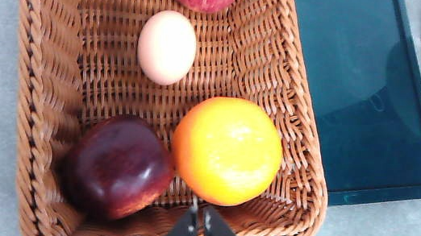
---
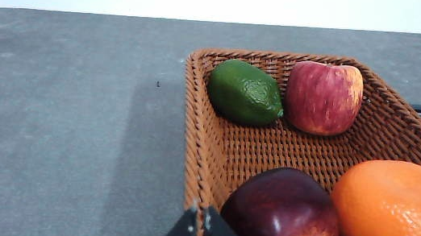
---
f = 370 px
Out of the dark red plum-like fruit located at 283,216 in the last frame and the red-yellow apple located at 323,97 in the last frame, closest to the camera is the dark red plum-like fruit.
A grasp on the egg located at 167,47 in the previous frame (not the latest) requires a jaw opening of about 4.4 cm.
